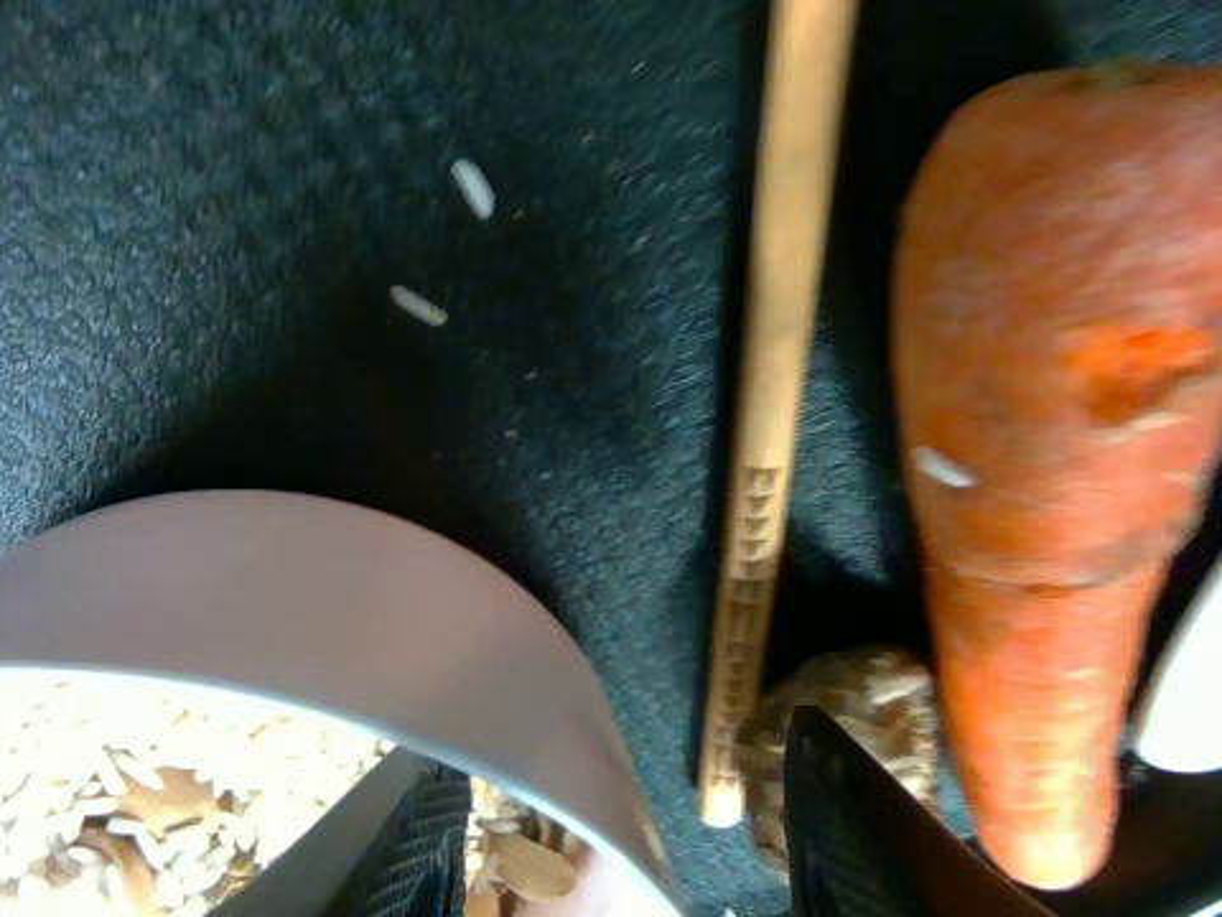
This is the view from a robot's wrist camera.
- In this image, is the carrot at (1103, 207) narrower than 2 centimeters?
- no
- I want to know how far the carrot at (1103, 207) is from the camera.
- 7.0 centimeters
